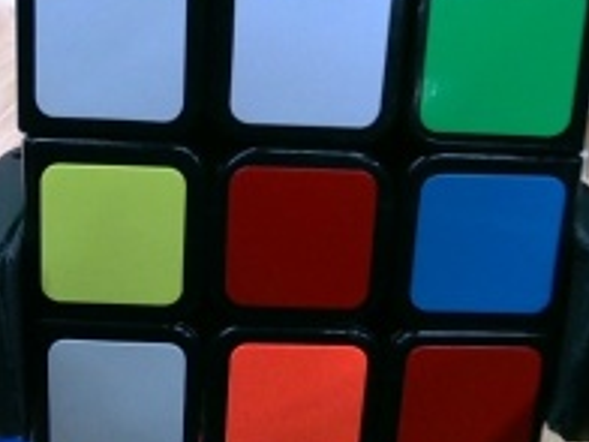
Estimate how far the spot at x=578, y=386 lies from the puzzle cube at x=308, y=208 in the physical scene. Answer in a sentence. The estimated distance from the spot at x=578, y=386 to the puzzle cube at x=308, y=208 is 3.6 centimeters.
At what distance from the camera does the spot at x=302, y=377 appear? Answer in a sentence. The spot at x=302, y=377 lies at roughly 7.6 centimeters from the camera.
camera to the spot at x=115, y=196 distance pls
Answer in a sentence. The distance between the lens and the spot at x=115, y=196 is 7.0 centimeters.
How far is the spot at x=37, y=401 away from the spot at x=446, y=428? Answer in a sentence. The distance of the spot at x=37, y=401 from the spot at x=446, y=428 is about 4.7 centimeters.
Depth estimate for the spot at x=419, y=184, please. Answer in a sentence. The spot at x=419, y=184 sits 7.2 centimeters from the camera.
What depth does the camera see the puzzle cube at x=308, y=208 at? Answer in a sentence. The distance from the camera to the puzzle cube at x=308, y=208 is 7.2 centimeters.
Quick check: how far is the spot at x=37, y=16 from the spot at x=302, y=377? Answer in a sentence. The spot at x=37, y=16 and the spot at x=302, y=377 are 4.9 centimeters apart.
